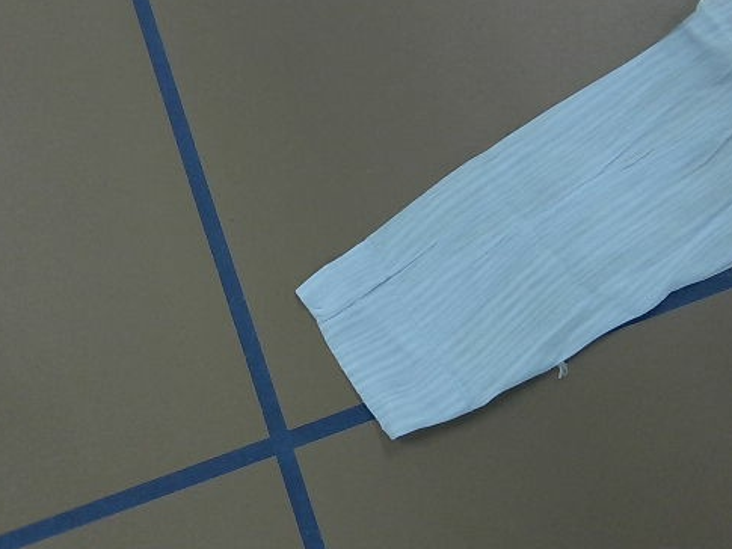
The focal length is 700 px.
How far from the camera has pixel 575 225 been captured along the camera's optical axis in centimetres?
39.6

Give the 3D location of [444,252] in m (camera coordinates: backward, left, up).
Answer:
(-0.396, -0.044, 0.012)

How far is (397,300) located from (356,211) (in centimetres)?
5.7

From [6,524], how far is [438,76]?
0.348 meters

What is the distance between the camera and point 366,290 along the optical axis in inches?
15.47

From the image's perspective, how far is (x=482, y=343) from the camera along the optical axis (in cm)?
38.4

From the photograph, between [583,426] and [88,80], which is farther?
[88,80]

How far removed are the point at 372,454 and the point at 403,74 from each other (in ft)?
0.727

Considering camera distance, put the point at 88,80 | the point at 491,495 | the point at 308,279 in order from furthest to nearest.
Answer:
the point at 88,80, the point at 308,279, the point at 491,495

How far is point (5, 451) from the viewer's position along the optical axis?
15.15 inches

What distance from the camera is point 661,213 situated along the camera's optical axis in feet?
1.296

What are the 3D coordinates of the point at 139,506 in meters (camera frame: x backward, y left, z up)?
(-0.376, 0.121, -0.123)

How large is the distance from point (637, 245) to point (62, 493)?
13.49 inches

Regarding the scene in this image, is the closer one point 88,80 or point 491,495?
point 491,495

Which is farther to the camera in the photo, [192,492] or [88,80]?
[88,80]

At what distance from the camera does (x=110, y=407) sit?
0.387 m

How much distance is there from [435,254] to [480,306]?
0.128 ft

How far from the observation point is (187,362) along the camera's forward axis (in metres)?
0.391

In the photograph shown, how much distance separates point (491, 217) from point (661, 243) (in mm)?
95

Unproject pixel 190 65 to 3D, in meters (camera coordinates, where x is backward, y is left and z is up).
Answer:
(-0.427, 0.107, 0.128)

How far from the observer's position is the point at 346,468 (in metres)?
0.377

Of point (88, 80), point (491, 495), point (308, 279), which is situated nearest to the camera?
point (491, 495)

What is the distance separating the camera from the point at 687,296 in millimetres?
387
